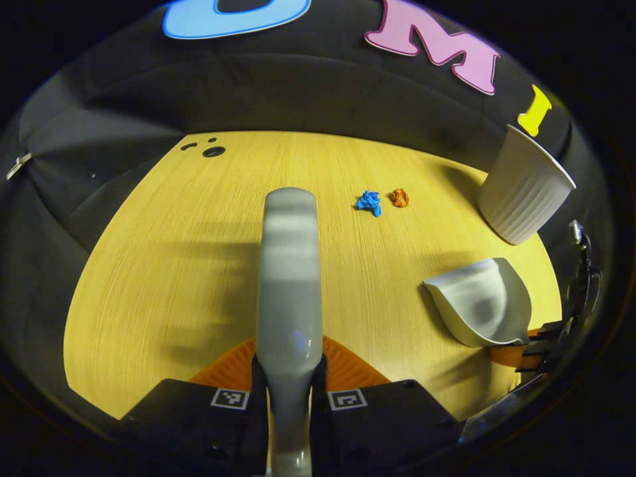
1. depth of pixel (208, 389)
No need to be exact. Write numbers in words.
six centimetres
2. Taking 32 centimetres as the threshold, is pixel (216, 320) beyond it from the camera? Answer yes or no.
no
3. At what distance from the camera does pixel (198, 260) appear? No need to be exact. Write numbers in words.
twenty-four centimetres
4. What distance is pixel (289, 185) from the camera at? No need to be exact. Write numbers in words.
thirty-five centimetres
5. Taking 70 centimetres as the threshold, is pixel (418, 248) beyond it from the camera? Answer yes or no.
no
